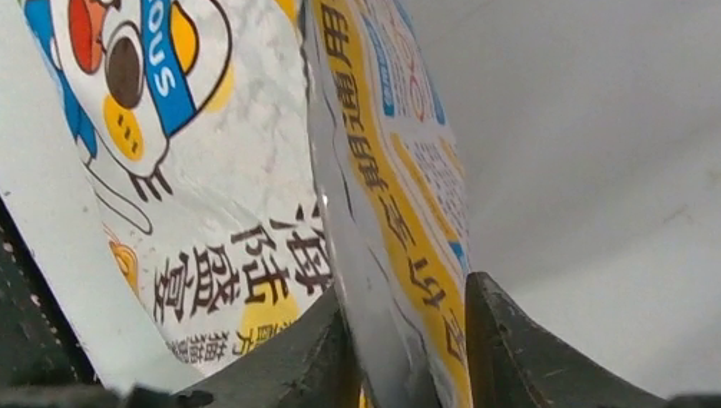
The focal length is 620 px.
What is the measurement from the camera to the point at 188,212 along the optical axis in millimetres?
196

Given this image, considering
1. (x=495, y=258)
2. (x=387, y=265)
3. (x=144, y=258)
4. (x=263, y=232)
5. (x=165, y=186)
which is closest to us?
(x=387, y=265)

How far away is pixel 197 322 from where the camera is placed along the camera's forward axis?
20.2cm

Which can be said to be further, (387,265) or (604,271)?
(604,271)

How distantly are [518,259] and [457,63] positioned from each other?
0.458 ft

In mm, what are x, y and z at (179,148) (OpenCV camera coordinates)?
(-51, -16, 183)

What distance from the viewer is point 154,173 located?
200 mm

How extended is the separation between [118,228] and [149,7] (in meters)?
0.094

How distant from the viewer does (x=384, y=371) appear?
4.75 inches

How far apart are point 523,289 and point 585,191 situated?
0.276ft

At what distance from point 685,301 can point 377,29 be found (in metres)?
0.351

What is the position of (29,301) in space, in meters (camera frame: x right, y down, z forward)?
(-0.184, 0.055, 0.361)

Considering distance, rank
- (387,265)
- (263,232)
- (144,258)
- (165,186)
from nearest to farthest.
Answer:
(387,265) < (263,232) < (165,186) < (144,258)

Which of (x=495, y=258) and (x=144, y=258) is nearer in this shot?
(x=144, y=258)

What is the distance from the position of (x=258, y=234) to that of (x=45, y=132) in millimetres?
255

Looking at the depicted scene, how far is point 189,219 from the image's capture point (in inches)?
7.76

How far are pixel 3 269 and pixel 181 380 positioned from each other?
0.115 meters

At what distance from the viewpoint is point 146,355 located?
1.211 ft

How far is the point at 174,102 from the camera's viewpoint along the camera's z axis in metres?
0.178

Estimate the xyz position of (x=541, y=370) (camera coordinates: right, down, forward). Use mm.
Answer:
(25, 23, 84)

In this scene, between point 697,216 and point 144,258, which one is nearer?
point 144,258

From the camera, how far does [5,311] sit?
35.8 centimetres

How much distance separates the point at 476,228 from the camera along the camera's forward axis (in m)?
0.409
